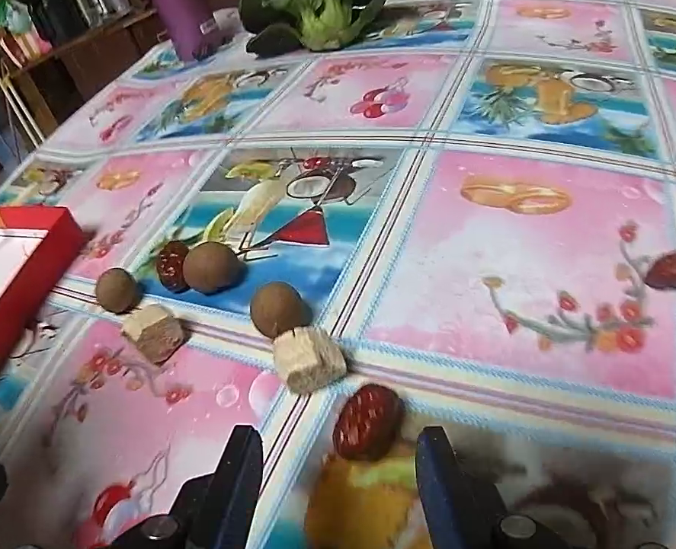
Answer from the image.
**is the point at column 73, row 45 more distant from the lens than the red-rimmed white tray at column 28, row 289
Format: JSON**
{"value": true}

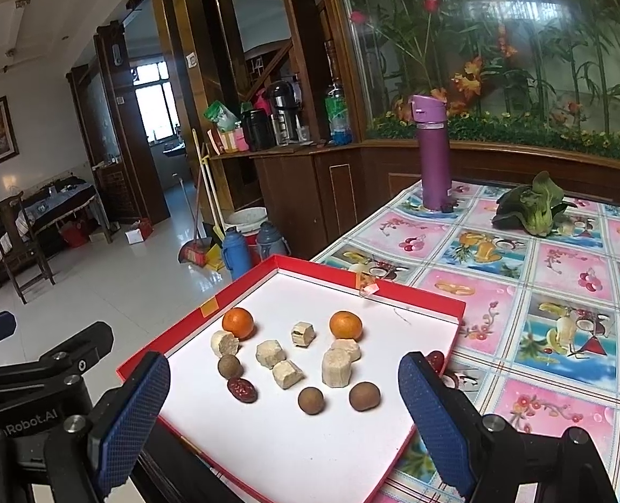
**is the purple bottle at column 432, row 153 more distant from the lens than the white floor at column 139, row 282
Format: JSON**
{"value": false}

